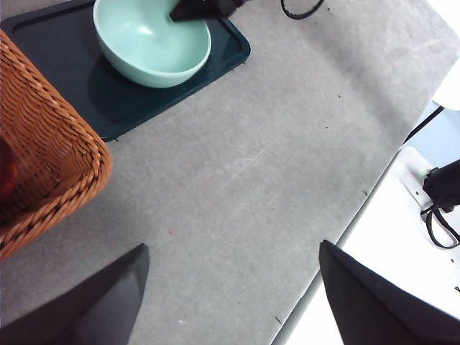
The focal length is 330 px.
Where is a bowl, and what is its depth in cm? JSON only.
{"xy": [151, 42], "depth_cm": 39.9}
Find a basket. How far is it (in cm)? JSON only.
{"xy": [42, 144], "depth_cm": 28.3}
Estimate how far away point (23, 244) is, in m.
0.218
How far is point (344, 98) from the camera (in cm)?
51.8
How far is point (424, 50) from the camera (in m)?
0.689
